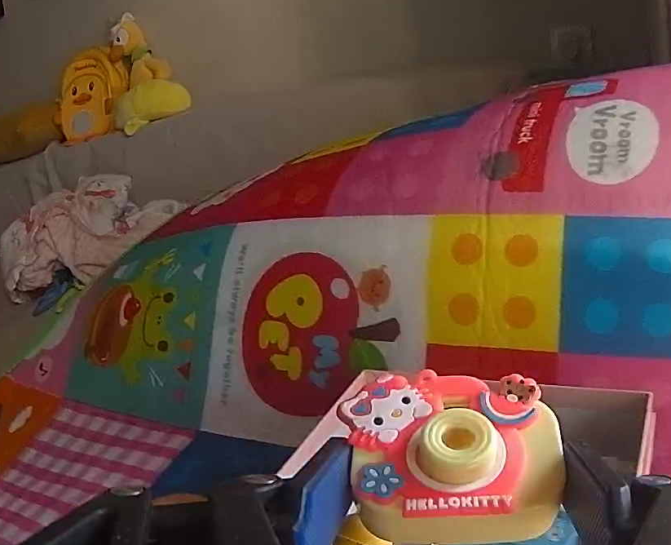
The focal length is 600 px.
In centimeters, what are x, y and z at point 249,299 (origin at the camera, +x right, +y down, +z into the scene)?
(-7.5, 2.2, 53.0)

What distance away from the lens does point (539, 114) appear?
0.464m

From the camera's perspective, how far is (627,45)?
3.428 ft

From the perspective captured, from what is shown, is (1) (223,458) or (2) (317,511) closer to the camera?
(2) (317,511)

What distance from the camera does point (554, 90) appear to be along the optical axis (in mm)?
499

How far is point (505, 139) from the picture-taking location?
45.9 centimetres

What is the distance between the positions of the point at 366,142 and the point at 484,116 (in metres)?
0.118

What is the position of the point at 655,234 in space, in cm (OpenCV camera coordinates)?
(21.4, -2.8, 37.0)

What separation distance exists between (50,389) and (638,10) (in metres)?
1.168

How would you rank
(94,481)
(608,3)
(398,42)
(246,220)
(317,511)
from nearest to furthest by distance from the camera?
(317,511)
(94,481)
(246,220)
(608,3)
(398,42)

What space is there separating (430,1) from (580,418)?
1073 mm

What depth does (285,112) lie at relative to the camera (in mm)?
1194

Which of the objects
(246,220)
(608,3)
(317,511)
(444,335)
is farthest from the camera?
(608,3)

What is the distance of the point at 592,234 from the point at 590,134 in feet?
0.278

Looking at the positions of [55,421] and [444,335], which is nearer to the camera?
[444,335]

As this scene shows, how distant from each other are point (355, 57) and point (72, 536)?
4.374 feet

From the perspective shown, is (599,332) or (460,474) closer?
(460,474)

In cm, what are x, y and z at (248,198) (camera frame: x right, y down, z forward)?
(-8.6, -7.2, 59.2)

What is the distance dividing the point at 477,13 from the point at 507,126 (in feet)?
2.686

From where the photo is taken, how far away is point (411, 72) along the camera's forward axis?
1.133 meters

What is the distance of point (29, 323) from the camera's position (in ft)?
3.779

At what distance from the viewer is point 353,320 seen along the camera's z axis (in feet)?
1.572

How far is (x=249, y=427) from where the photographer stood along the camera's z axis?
505 mm
